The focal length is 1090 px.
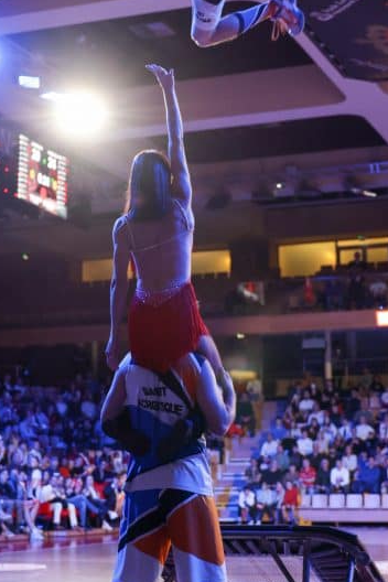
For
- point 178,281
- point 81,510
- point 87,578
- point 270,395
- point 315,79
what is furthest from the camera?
point 270,395

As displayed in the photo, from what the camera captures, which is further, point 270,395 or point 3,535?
point 270,395

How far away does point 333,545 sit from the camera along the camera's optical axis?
471 cm

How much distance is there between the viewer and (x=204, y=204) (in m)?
23.2

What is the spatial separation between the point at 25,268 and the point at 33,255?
2.64ft

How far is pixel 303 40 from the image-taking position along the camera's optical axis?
13.8 meters

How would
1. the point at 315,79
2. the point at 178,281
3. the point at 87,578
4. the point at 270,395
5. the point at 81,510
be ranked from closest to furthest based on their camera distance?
the point at 178,281
the point at 87,578
the point at 315,79
the point at 81,510
the point at 270,395

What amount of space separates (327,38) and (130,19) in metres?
3.95

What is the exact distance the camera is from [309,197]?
79.8 ft

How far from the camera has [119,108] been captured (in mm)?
17498

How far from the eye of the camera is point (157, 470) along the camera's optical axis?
3983 millimetres

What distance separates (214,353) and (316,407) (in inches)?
882

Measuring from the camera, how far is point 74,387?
92.5 feet

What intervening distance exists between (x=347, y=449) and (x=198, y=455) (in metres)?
19.8

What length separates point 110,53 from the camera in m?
16.9

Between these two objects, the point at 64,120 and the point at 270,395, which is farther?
the point at 270,395

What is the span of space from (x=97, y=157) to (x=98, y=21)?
17.6ft

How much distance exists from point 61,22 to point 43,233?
1640 centimetres

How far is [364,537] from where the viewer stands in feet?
59.8

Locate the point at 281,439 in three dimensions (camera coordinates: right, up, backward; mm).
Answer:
(1970, -3333, -24643)

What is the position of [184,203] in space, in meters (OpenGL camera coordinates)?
(-0.04, 0.34, -4.19)

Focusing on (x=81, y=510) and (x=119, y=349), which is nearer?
(x=119, y=349)

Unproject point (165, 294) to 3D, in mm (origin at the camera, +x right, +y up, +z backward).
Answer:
(-107, -14, -4126)
